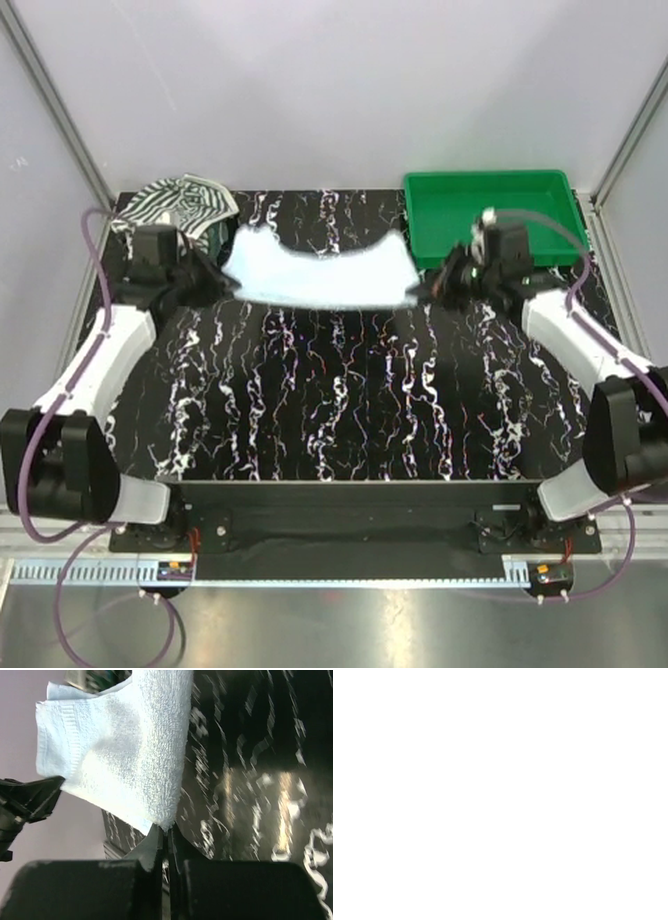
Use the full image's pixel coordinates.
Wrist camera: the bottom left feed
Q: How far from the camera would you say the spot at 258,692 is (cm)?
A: The spot at 258,692 sits about 24.5 centimetres away.
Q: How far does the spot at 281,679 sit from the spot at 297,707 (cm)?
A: 3.6 centimetres or so.
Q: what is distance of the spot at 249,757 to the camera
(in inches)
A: Roughly 10.8 inches.
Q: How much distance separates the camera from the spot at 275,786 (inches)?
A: Around 10.1 inches.
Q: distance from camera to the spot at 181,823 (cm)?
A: Its depth is about 42.4 centimetres.
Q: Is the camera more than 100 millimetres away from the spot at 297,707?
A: Yes.
